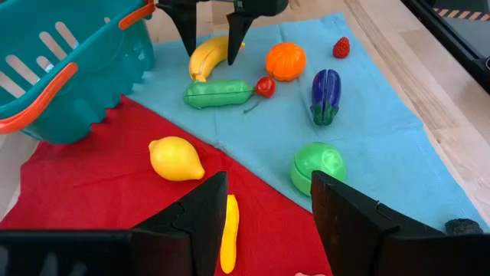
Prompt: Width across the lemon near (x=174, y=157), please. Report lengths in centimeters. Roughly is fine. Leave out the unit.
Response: 5

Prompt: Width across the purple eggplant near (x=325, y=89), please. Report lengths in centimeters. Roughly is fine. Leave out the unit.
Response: 3

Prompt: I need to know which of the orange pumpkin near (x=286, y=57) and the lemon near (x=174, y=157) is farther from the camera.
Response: orange pumpkin

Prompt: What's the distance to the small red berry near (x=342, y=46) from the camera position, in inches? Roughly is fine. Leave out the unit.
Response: 13

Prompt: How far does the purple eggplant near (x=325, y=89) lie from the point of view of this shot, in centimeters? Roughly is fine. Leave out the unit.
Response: 28

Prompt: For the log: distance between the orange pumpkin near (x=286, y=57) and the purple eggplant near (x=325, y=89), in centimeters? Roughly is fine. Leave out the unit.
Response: 7

